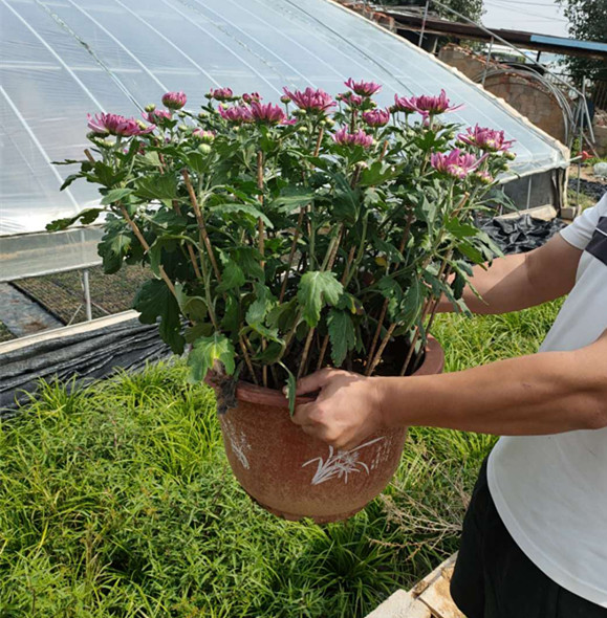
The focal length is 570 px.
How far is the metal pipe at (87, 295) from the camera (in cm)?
322.9
